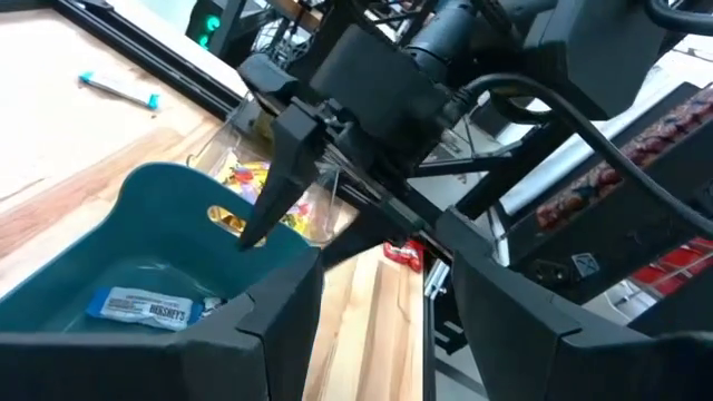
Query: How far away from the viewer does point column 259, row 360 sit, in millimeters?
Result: Roughly 55 millimeters.
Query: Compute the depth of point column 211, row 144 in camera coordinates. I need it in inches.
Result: It's roughly 21.5 inches from the lens.
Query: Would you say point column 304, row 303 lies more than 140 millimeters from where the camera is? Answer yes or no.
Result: No.
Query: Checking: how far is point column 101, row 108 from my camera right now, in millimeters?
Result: I'd say 471 millimeters.
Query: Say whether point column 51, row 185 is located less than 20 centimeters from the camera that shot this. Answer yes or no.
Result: No.
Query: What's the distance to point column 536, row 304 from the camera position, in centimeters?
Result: It's 7.0 centimeters away.
